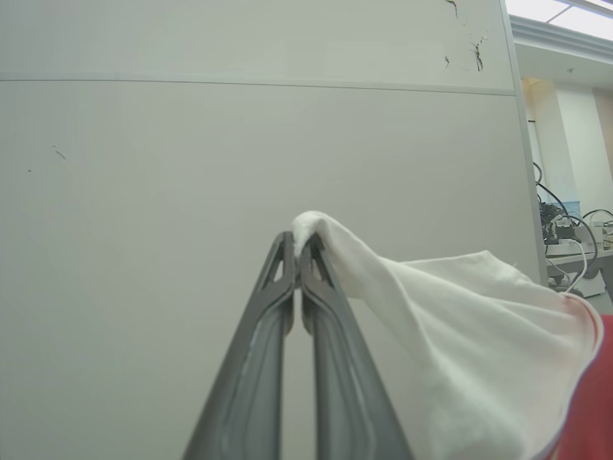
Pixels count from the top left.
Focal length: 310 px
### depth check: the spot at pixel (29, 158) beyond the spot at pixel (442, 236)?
nope

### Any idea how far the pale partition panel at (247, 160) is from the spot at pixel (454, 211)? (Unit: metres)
0.449 m

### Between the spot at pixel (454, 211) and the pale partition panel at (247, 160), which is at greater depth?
the spot at pixel (454, 211)

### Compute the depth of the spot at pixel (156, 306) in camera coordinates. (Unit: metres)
0.520 m

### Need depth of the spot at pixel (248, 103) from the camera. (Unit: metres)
0.565 m

